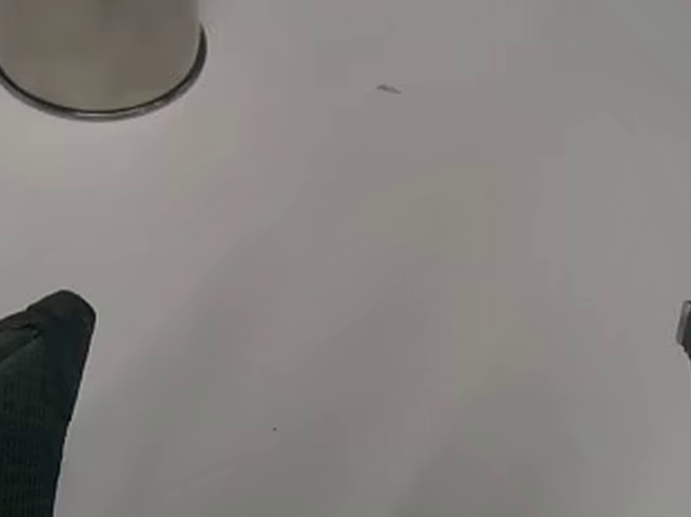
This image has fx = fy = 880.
1. What's the distance to pixel column 224, row 480 from the camera position?
A. 17.7 centimeters B. 9.5 centimeters C. 5.0 centimeters D. 33.2 centimeters
A.
2. Find the distance between pixel column 67, row 266 and the camera.
A. 141.6 centimeters B. 74.2 centimeters C. 38.8 centimeters D. 20.3 centimeters
D.
3. pixel column 431, row 154 vs pixel column 386, row 437, which is further away
A. pixel column 431, row 154 B. pixel column 386, row 437
A.
4. What is the depth value of pixel column 117, row 61?
A. 11.5 centimeters B. 6.0 centimeters C. 22.0 centimeters
C.
5. What's the distance from my viewpoint to pixel column 123, row 123?
A. 11.5 centimeters B. 23.2 centimeters
B.
6. Report the depth value at pixel column 112, row 168.
A. 13.9 centimeters B. 22.2 centimeters
B.
7. Not the pixel distance, the real one: how far is pixel column 112, row 168 from pixel column 224, row 480?
A. 8.8 centimeters B. 4.3 centimeters
A.
